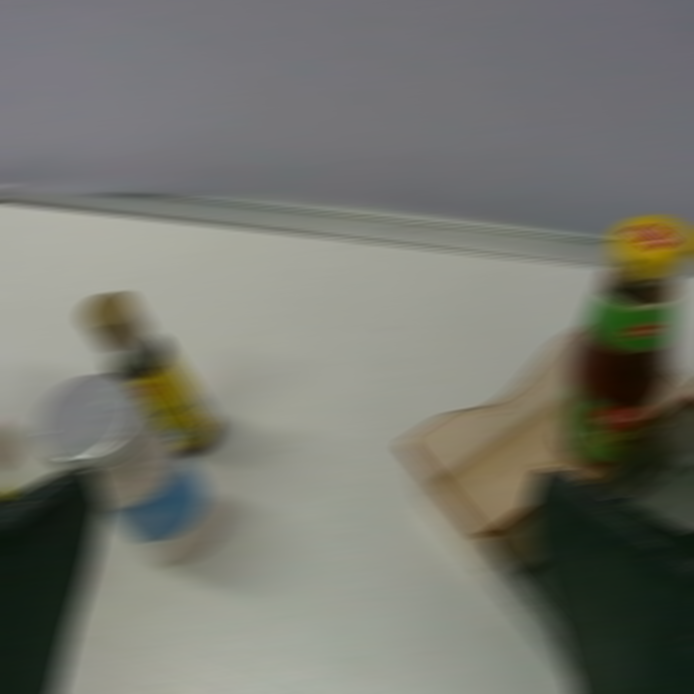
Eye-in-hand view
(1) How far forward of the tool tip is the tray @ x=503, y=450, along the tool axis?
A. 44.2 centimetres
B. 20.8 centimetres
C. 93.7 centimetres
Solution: B
